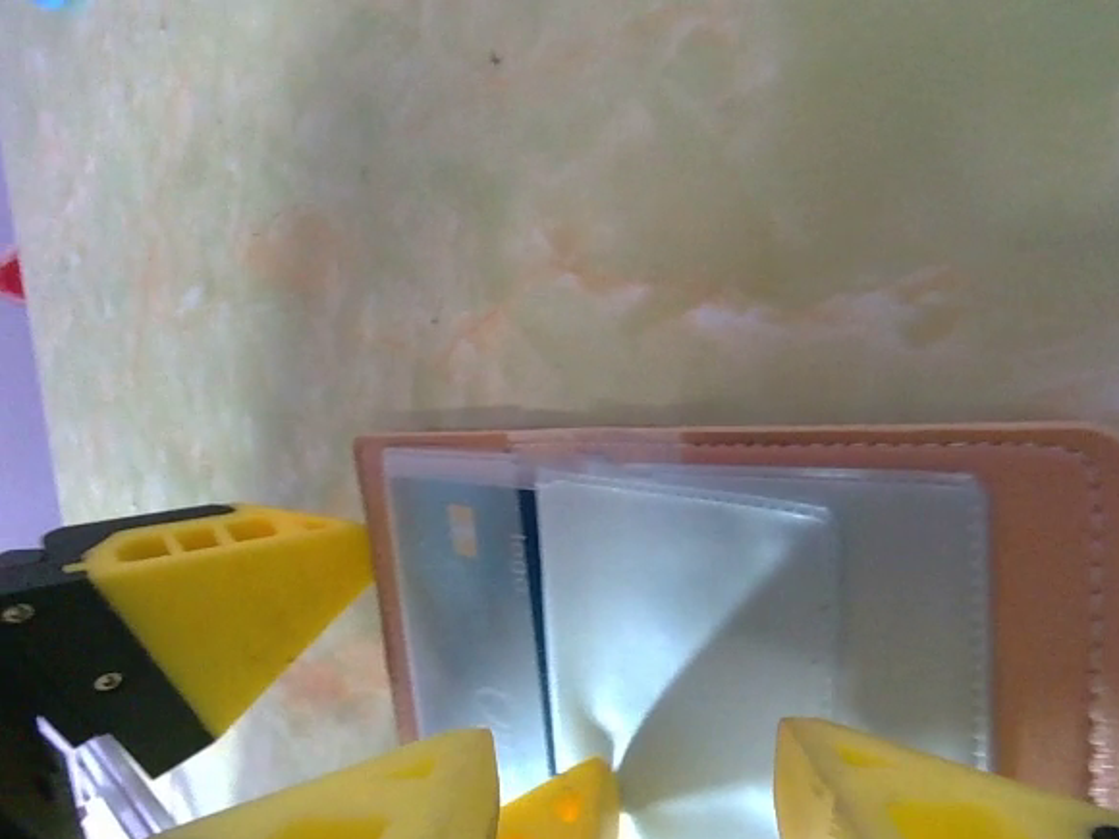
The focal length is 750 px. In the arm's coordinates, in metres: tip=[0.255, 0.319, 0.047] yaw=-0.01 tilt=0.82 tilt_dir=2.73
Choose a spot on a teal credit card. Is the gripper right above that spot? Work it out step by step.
Teal credit card: pixel (462, 618)
Going straight down, the gripper lands at: (770, 682)
Error right in the image ≈ -0.077 m
Error up in the image ≈ -0.007 m (as if seen from straight overhead; perspective puts the point's pixel above the landing spot)
Image right, in the arm's axes = (cos(yaw), sin(yaw)) = (cos(-0.01), sin(-0.01)) = (1.000, -0.010)
Image up, in the arm's axes = (-sin(yaw), cos(yaw)) = (0.010, 1.000)
Move = error right × image right + error up × image up = -0.077 × (1.000, -0.010) + (-0.007) × (0.010, 1.000) = (-0.077, -0.006) m
Goal = tip + move = (0.255, 0.319) + (-0.077, -0.006) = (0.178, 0.313) m
Length of the move = √((-0.077)² + (-0.006)²) = 0.077 m
Lined up (within 0.02 m)? 0.077 ≥ 0.02, so no
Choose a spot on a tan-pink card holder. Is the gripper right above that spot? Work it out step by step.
Tan-pink card holder: pixel (1110, 579)
Going straight down, the gripper lands at: (770, 682)
Error right in the image ≈ 0.043 m
Error up in the image ≈ 0.023 m
Image right, in the arm's axes = (cos(yaw), sin(yaw)) = (cos(-0.01), sin(-0.01)) = (1.000, -0.010)
Image up, in the arm's axes = (-sin(yaw), cos(yaw)) = (0.010, 1.000)
Move = error right × image right + error up × image up = 0.043 × (1.000, -0.010) + 0.023 × (0.010, 1.000) = (0.043, 0.023) m
Goal = tip + move = (0.255, 0.319) + (0.043, 0.023) = (0.298, 0.342) m
Length of the move = √(0.043² + 0.023²) = 0.049 m
Lined up (within 0.02 m)? 0.049 ≥ 0.02, so no
